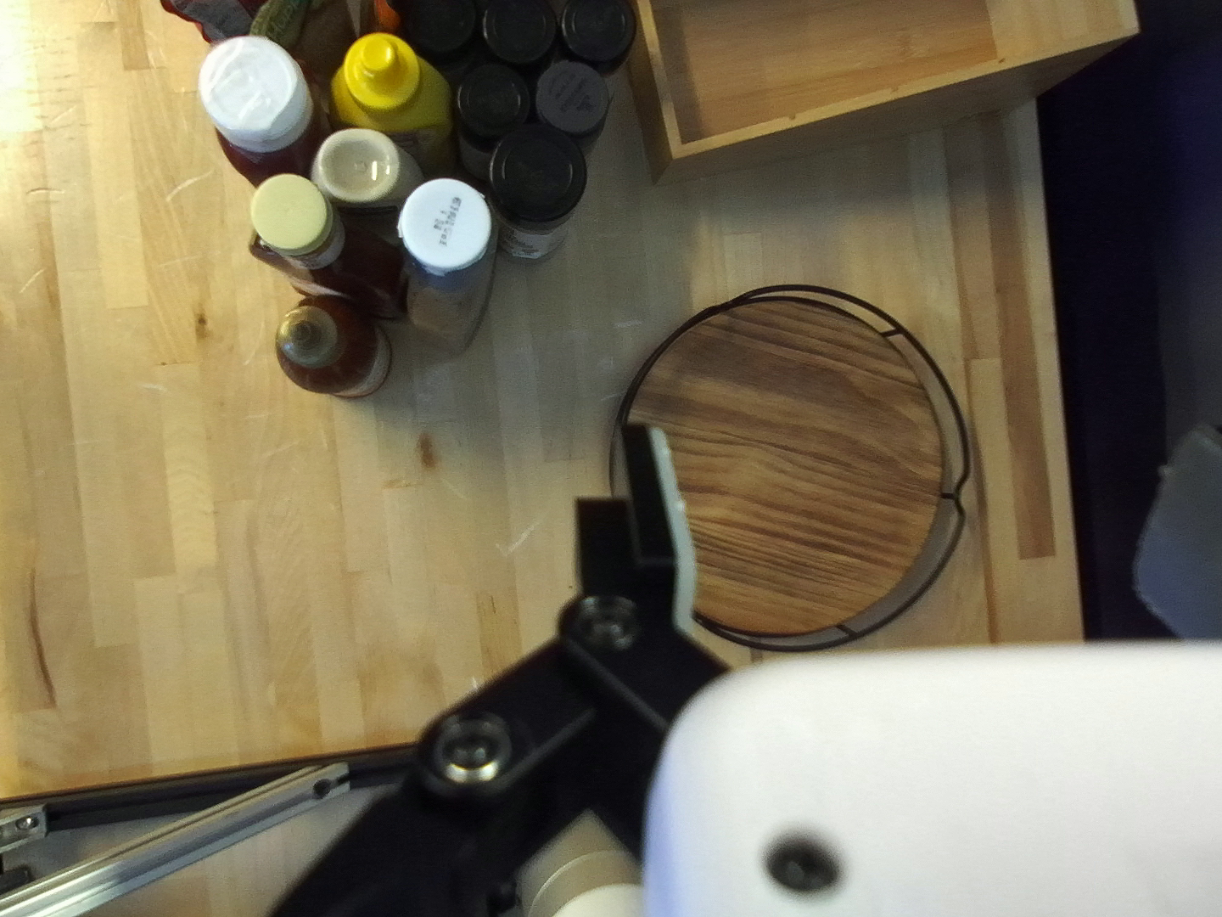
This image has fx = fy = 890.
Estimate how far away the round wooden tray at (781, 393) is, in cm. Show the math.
Real span ≈ 23.2 cm
Edge pixels: (737, 300), (856, 617)
Span in pixels = √((856 − 737)² + (617 − 300)²) = 339 px
Depth = focal length × real span / span in pixels = 890 × 23.2 / 339 = 60.9 cm
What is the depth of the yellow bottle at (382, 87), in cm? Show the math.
Real span ≈ 7.1 cm
Edge pixels: (343, 64), (452, 129)
Span in pixels = √((452 − 343)² + (129 − 64)²) = 127 px
Depth = focal length × real span / span in pixels = 890 × 7.1 / 127 = 49.8 cm
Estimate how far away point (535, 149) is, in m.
0.49
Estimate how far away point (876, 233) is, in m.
0.64
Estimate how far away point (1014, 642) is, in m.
0.65
